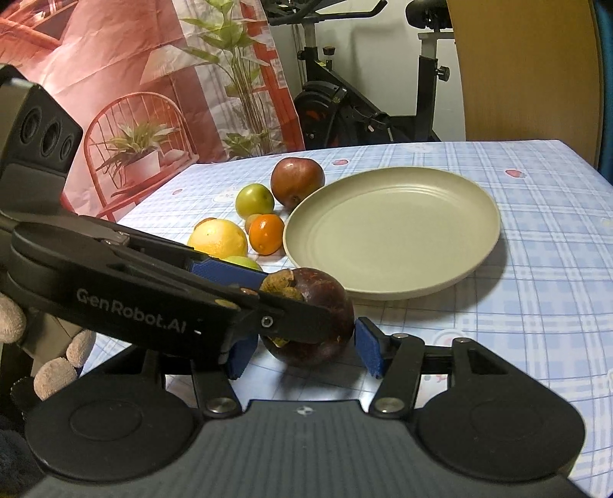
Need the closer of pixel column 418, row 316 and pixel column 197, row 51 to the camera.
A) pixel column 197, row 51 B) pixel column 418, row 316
B
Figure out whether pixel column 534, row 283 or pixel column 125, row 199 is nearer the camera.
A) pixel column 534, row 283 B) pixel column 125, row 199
A
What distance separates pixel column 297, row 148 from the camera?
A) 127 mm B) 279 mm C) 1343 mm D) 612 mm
C
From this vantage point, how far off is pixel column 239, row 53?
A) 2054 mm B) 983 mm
B
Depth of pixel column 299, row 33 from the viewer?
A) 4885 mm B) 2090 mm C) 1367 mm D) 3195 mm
C
